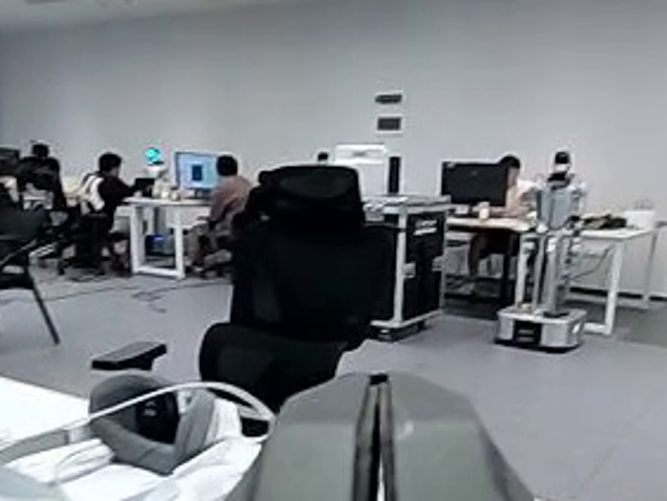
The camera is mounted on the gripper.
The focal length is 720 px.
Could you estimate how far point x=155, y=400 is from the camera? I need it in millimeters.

Maybe 862 mm.

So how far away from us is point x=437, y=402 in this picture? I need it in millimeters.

It's roughly 83 mm from the lens.

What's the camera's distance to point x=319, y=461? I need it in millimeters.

Maybe 75 mm.

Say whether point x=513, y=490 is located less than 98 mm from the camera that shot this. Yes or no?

Yes

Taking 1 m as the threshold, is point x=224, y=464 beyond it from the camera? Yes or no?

No

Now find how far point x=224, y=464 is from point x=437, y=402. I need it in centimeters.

About 73.1 cm apart.

